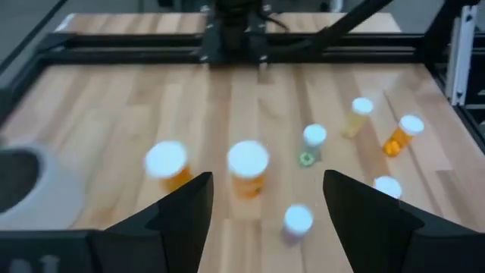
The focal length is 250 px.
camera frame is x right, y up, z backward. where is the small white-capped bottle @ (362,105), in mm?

(154, 43, -320)

